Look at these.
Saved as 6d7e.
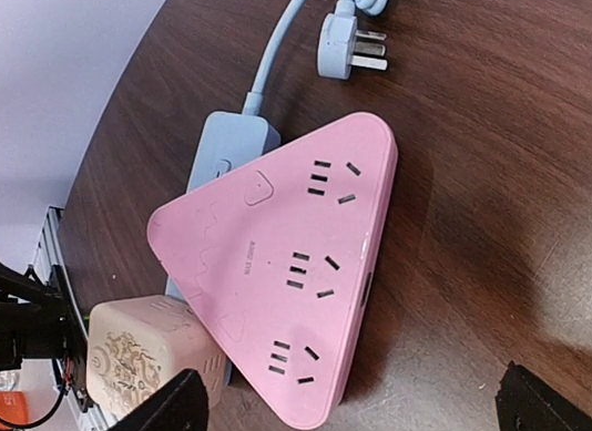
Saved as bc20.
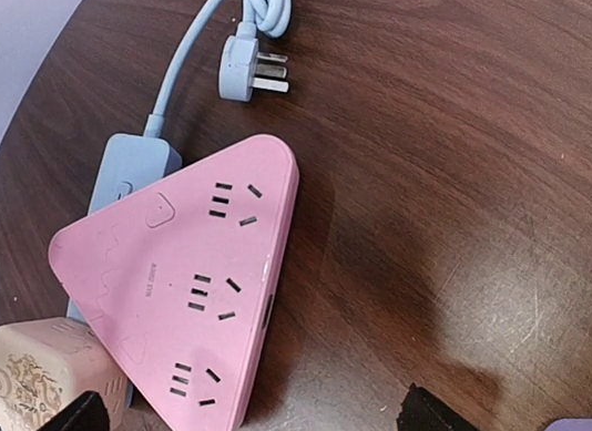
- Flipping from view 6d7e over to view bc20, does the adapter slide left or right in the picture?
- left
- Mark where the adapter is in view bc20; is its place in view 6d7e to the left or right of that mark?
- right
